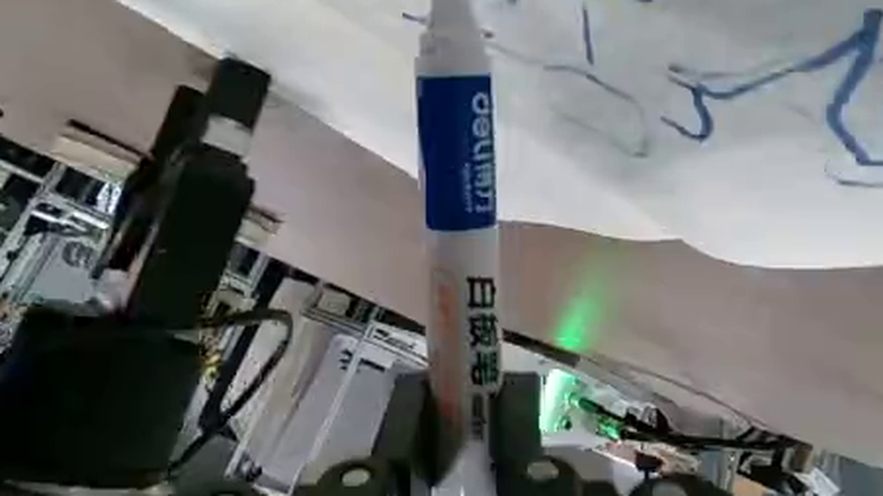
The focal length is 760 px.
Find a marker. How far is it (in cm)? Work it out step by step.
Pixel: (454, 65)
Opposite edges: (430, 258), (497, 255)
Size in pixels = √((497 − 430)² + (258 − 255)²) = 67 px
Physical size ≈ 1.2 cm
Depth = focal length × physical size ÷ size in pixels = 760 × 1.2 ÷ 67 = 13.6 cm
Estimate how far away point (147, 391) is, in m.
0.292
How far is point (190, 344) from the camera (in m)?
0.302
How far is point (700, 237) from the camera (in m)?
0.246
